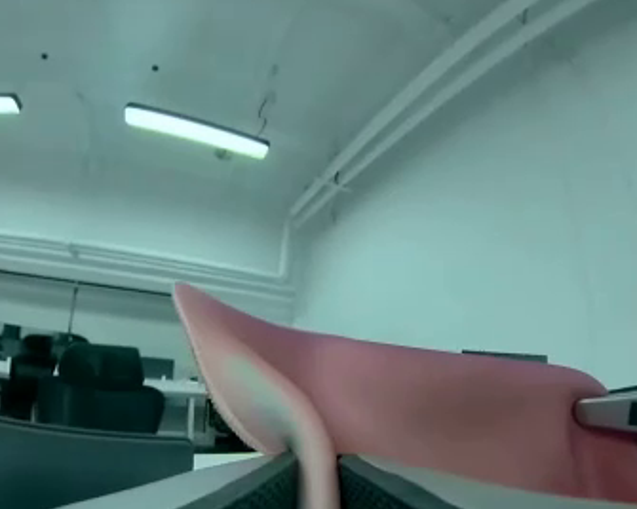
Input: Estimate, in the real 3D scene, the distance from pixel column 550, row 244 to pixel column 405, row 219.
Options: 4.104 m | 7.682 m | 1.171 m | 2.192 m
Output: 1.171 m
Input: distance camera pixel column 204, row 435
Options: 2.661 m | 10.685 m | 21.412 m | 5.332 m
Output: 2.661 m
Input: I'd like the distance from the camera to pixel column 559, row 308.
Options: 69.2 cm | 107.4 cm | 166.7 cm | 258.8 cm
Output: 107.4 cm
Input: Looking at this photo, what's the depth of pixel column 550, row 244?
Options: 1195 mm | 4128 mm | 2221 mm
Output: 1195 mm
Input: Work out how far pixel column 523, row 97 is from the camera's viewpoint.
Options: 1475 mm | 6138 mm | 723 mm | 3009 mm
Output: 1475 mm
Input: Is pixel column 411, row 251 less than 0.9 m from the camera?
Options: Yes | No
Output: No
